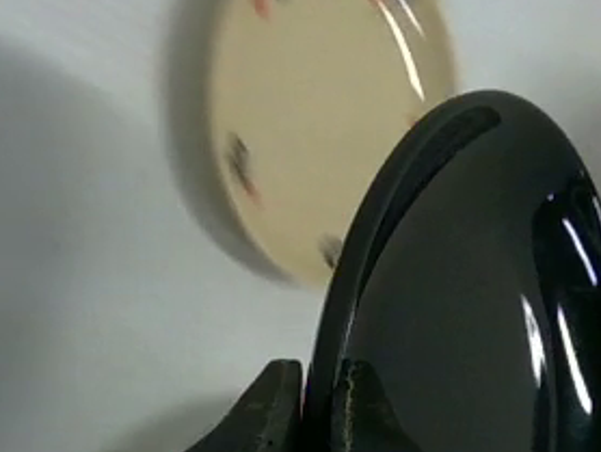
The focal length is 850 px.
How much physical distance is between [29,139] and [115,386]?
8.6 cm

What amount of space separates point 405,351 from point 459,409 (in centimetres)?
2.9

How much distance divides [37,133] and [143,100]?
0.134 feet

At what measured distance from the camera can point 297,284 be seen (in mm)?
348

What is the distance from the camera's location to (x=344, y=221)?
0.361m

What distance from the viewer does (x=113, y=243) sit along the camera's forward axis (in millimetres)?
283

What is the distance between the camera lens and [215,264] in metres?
0.315

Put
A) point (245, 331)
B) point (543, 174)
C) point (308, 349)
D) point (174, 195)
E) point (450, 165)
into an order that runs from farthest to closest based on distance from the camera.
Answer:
point (308, 349) → point (245, 331) → point (174, 195) → point (543, 174) → point (450, 165)

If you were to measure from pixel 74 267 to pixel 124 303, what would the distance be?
0.023 m

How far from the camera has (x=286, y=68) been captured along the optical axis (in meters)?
0.331

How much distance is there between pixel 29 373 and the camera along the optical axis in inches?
10.37

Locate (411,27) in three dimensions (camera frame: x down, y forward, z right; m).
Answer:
(-0.087, 0.379, 0.050)

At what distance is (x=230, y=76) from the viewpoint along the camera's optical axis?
1.027 feet

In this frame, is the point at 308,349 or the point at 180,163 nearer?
the point at 180,163

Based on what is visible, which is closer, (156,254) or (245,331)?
(156,254)

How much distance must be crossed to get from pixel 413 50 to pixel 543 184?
0.188 m

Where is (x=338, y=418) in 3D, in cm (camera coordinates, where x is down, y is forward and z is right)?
(2.6, 11.2, 0.5)

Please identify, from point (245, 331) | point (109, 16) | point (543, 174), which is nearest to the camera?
point (543, 174)

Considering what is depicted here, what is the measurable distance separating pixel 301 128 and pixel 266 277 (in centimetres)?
6.0

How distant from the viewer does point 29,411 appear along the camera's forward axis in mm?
264

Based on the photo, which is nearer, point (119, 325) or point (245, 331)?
point (119, 325)

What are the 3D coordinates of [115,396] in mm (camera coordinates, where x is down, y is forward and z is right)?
(58, 286, -62)

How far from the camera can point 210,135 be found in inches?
12.13
